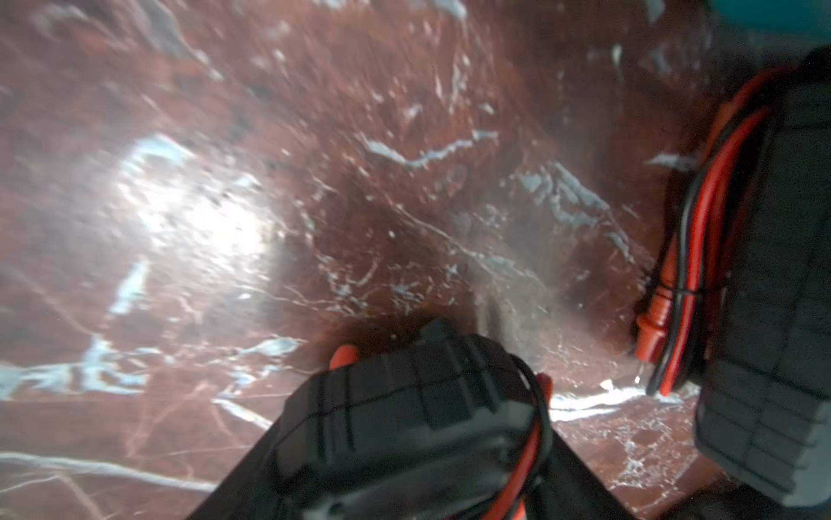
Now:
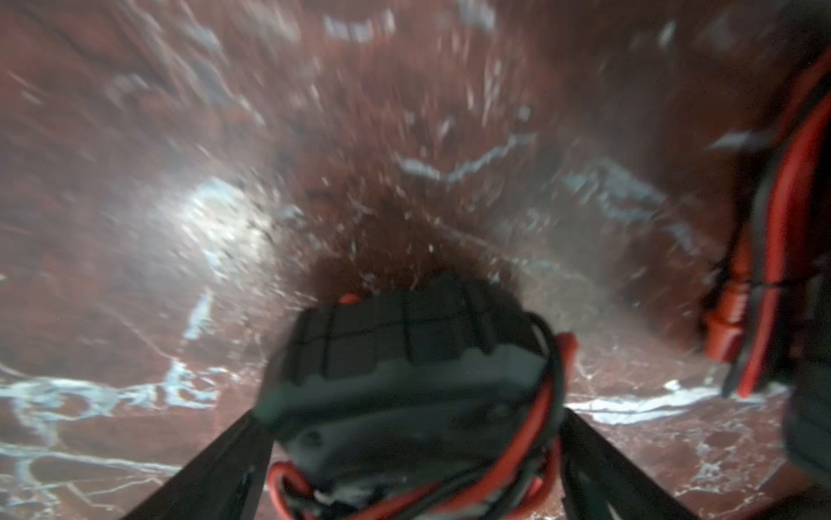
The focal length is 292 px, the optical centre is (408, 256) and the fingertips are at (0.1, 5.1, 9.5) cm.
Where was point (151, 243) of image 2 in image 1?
[77, 200]
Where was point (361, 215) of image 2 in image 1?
[322, 193]
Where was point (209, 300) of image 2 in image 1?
[144, 270]
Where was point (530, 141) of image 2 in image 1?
[493, 138]
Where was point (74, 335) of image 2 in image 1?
out of view
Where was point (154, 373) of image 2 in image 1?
[70, 351]
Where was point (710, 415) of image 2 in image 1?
[637, 414]
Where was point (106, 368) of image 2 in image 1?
[8, 344]
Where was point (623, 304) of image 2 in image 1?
[569, 305]
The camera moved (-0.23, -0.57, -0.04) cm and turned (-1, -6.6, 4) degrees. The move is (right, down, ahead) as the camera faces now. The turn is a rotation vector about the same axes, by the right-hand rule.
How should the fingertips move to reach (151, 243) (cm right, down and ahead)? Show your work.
Same point in image 1: (77, 200)
Lens distortion: small, but non-square pixels can throw off triangulation
Depth by eye ≈ 8.4 cm
Right of the camera = (x - centre x) * depth / focal length = (151 - 408) * 8.4 / 292 = -7.4 cm
Down from the camera = (y - centre y) * depth / focal length = (243 - 256) * 8.4 / 292 = -0.4 cm
Offset = (right, down, depth) - fingertips = (-7.4, -0.4, 8.4) - (0.1, 5.1, 9.5) = (-7.5, -5.5, -1.1) cm
Between the fingers? no
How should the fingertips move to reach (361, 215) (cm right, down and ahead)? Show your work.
Same point in image 1: (322, 193)
Lens distortion: small, but non-square pixels can throw off triangulation
Depth by eye ≈ 8.5 cm
Right of the camera = (x - centre x) * depth / focal length = (361 - 408) * 8.5 / 292 = -1.4 cm
Down from the camera = (y - centre y) * depth / focal length = (215 - 256) * 8.5 / 292 = -1.2 cm
Offset = (right, down, depth) - fingertips = (-1.4, -1.2, 8.5) - (0.1, 5.1, 9.5) = (-1.5, -6.3, -1.0) cm
Between the fingers? no
